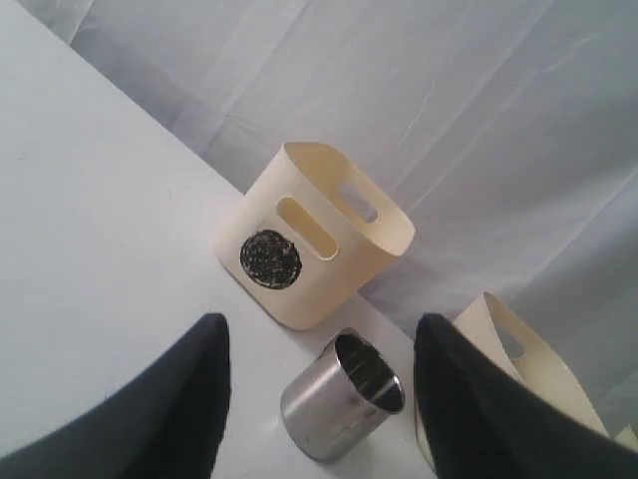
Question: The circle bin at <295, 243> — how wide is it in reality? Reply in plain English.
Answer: To fit around the circle bin at <295, 243>, the fingers should spread 6.1 inches.

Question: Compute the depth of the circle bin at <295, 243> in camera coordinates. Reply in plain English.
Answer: The distance between the camera and the circle bin at <295, 243> comes out to 19.6 inches.

